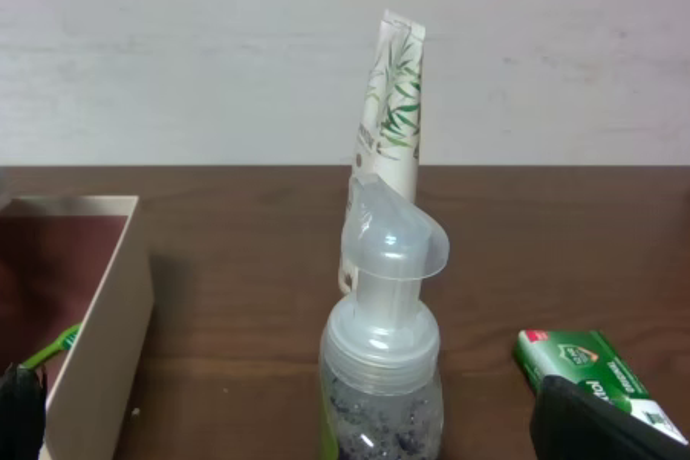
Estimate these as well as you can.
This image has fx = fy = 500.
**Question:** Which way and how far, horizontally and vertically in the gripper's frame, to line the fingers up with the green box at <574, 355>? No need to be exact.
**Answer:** 17 centimeters right, then 12 centimeters down

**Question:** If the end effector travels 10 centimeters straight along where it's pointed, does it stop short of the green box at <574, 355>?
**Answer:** yes

